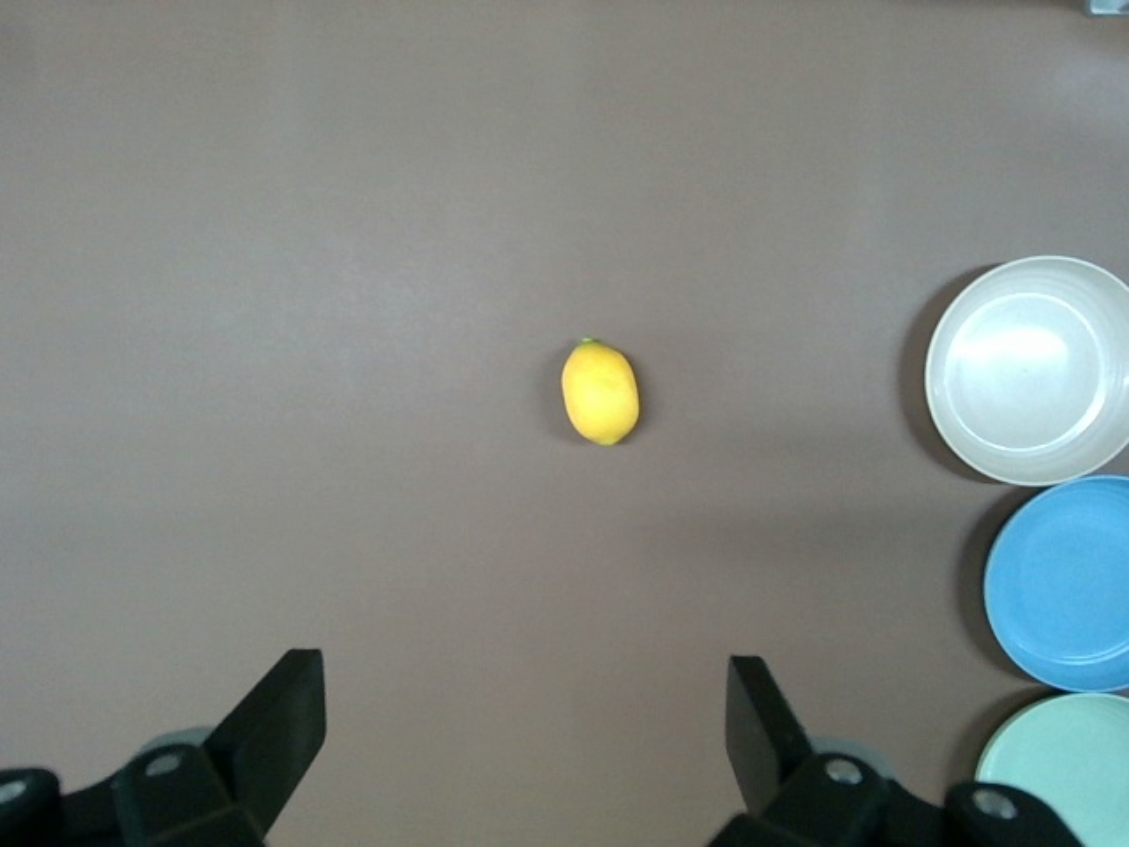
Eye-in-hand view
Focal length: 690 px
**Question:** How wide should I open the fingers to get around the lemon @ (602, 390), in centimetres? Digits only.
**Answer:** 6.2

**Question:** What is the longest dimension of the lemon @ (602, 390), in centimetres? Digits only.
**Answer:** 9.1

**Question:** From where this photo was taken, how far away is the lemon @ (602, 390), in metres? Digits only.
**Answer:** 0.560

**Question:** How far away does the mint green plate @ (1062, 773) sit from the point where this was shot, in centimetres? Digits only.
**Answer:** 62.9

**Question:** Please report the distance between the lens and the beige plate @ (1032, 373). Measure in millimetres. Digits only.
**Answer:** 595

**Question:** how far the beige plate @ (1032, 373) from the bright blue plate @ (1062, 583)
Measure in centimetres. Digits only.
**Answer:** 19.4

